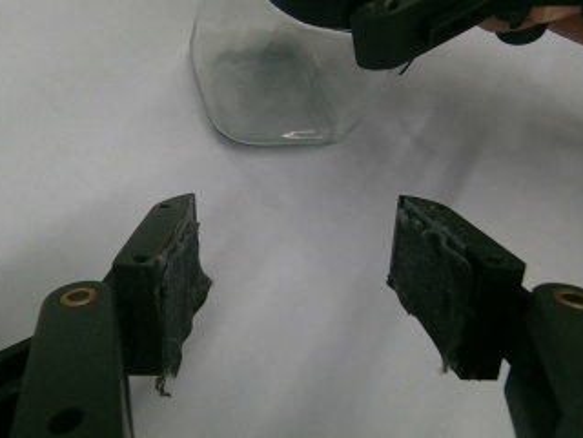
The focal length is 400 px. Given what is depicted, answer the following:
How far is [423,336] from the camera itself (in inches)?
6.28

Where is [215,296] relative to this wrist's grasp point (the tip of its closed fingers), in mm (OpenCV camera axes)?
(-26, 20, 19)

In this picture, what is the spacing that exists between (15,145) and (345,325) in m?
0.134

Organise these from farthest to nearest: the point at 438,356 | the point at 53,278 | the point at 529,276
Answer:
the point at 529,276 → the point at 438,356 → the point at 53,278

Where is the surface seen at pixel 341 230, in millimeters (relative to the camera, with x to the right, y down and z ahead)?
(21, 5, 169)

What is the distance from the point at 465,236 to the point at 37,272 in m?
0.117

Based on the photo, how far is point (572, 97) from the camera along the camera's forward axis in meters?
0.331

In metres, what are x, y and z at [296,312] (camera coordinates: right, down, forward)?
(0.001, 0.033, 0.141)

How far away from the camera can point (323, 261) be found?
15.7cm

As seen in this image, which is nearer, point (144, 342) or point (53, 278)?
point (144, 342)

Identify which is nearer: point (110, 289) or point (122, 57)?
point (110, 289)

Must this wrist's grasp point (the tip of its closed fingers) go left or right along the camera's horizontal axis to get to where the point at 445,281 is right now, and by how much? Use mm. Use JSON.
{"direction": "right", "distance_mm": 31}

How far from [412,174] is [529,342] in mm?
144

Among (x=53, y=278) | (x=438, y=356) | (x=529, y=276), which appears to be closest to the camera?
(x=53, y=278)

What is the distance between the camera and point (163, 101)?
0.539ft

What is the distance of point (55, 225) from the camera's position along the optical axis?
12.2 cm

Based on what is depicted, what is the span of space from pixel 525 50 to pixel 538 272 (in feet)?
0.736

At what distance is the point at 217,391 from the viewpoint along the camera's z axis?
0.118 m

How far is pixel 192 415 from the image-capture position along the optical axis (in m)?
0.112

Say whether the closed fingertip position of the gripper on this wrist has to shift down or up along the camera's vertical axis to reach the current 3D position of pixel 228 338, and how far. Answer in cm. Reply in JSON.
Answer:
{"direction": "down", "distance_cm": 3.2}

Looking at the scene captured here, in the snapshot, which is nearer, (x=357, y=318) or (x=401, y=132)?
(x=357, y=318)

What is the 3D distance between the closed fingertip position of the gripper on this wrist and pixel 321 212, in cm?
5.8

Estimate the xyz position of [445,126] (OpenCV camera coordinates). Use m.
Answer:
(0.089, -0.054, 0.239)

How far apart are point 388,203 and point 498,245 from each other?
0.107 meters

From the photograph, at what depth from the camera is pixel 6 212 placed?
117 millimetres

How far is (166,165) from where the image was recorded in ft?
0.492

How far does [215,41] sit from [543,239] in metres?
0.202
